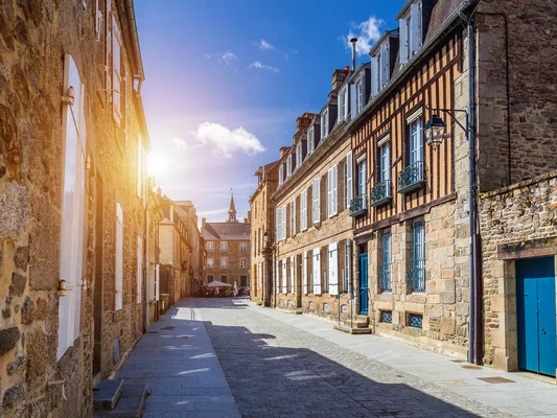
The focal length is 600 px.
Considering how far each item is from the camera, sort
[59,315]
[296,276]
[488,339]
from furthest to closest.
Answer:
1. [296,276]
2. [488,339]
3. [59,315]

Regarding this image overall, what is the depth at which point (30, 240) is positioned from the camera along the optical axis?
2.76m

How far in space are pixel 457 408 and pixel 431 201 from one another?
599cm

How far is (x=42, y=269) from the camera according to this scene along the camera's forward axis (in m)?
3.01

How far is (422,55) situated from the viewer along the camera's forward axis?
41.5ft

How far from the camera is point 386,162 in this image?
15.2 m

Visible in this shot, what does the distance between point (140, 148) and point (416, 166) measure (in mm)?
7076

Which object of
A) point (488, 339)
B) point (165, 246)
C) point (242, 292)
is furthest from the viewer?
point (242, 292)

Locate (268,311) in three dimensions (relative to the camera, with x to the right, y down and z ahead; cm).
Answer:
(-49, 482, 2825)

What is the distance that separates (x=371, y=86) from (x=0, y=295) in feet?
49.7

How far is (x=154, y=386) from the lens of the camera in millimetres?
8217

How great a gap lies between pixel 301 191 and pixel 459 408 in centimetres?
1906

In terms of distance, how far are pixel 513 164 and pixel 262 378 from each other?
5735mm

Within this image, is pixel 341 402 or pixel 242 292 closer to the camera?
pixel 341 402

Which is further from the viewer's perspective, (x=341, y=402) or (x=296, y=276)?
(x=296, y=276)

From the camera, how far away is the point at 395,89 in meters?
14.4

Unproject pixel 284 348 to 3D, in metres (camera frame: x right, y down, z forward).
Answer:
(0.14, 3.03, 13.09)

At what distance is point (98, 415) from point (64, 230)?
2757 millimetres

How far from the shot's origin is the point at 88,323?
550 cm

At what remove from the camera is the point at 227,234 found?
258ft

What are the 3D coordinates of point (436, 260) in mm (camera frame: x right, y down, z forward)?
(3161, 1036, 12081)

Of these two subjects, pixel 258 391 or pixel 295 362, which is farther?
pixel 295 362

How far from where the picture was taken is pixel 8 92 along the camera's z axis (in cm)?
232
